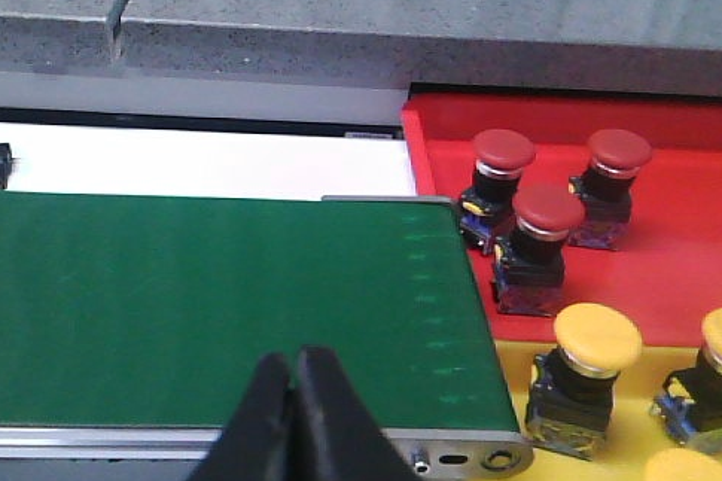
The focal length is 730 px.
* **width of the red button at column 505, row 149 in scene (centimetres):** 3.6
* **3D dist the red tray at column 692, row 255 to the red button at column 505, row 149 (centimetres):** 15.9
